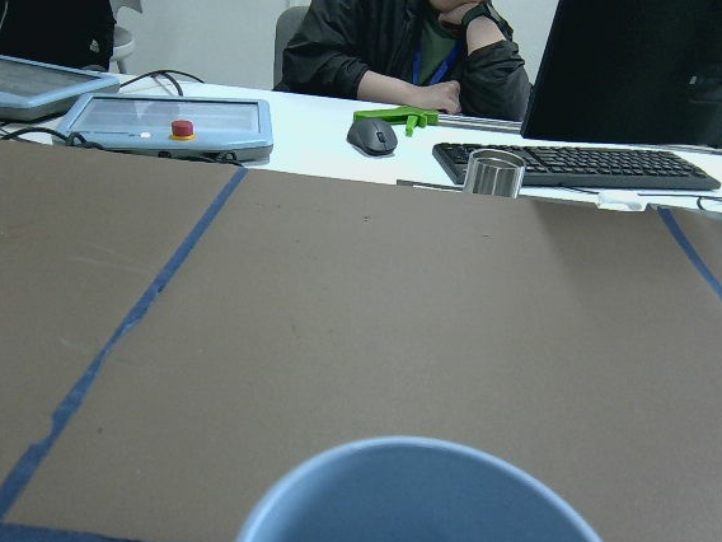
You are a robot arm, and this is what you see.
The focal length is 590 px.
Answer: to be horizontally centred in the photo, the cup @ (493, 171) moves left.
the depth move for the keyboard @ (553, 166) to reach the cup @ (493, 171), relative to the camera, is closer
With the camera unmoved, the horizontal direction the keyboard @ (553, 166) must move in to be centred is left.
